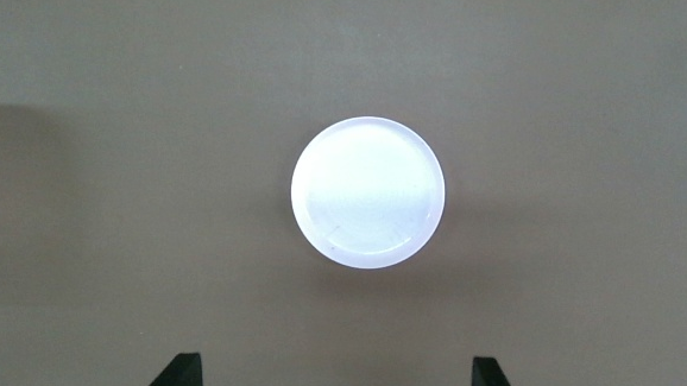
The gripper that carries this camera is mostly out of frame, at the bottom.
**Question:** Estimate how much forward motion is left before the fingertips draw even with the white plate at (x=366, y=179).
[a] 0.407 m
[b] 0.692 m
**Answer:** a

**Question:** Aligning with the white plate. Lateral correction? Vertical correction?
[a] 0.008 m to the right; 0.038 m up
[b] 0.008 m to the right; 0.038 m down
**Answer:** a

